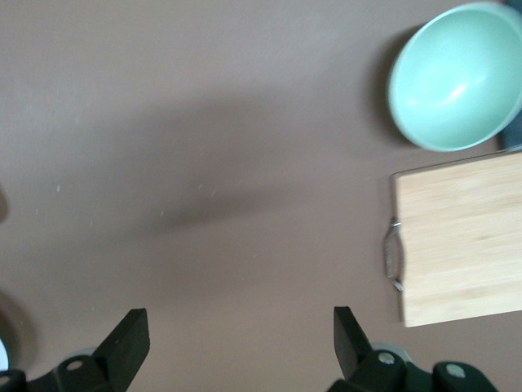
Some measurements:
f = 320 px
- gripper-frame in-plane end effector move to the cutting board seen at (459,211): Right by 26 cm / up by 1 cm
- the cutting board depth (from camera): 40 cm
